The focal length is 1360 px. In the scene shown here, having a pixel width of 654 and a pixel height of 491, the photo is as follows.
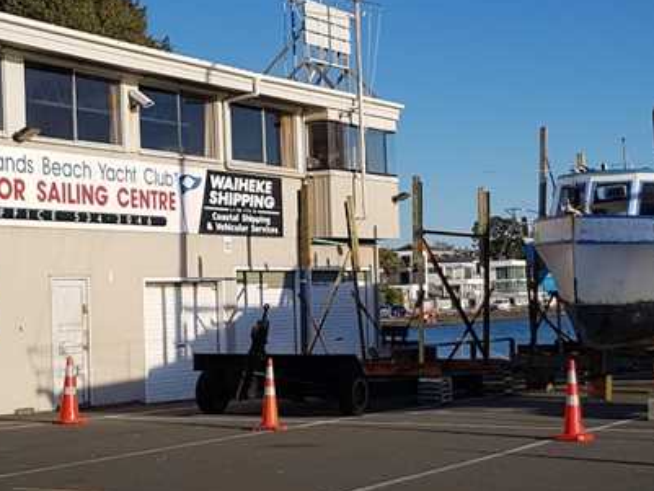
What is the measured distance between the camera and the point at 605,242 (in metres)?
25.1

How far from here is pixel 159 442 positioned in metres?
17.3

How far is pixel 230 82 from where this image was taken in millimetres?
26872

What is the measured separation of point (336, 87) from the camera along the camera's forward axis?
3085cm

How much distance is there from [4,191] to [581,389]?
34.0 ft

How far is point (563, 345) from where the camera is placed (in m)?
24.6

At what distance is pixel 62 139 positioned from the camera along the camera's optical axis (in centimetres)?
2391

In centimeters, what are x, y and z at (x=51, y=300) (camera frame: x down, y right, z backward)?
(93, -461, -2310)

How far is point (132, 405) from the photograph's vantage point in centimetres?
2454

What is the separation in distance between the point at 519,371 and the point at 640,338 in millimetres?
4498

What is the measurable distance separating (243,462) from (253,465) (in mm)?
367

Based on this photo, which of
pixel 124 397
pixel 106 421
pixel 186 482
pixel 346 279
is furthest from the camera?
pixel 346 279

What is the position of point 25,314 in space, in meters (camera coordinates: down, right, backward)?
(1.12, -4.92, -22.56)

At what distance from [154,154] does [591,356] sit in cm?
884

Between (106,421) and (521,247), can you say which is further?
(521,247)

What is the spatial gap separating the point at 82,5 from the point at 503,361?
27.7m

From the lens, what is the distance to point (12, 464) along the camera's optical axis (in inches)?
604

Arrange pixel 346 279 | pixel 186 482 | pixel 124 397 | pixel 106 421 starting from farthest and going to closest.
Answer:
pixel 346 279, pixel 124 397, pixel 106 421, pixel 186 482

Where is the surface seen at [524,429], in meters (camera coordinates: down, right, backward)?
(2.41, 2.58, -17.60)

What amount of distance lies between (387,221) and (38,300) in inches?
397

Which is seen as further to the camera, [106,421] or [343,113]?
[343,113]

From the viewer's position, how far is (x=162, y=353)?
25.5m

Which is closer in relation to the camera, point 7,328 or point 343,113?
point 7,328
